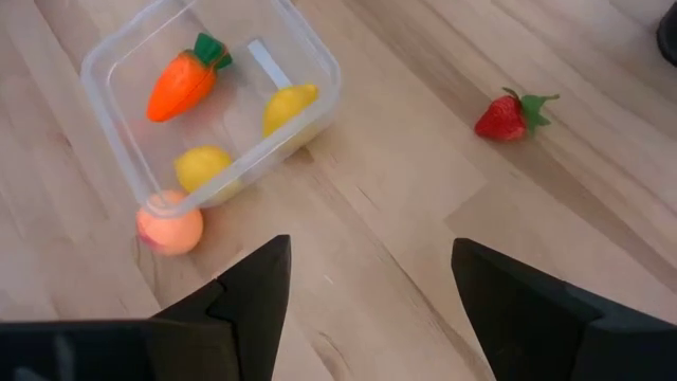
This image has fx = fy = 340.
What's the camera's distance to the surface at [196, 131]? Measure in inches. 12.7 inches
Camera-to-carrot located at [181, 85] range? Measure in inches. 11.5 inches
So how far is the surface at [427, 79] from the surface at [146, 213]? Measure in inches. 9.8 inches
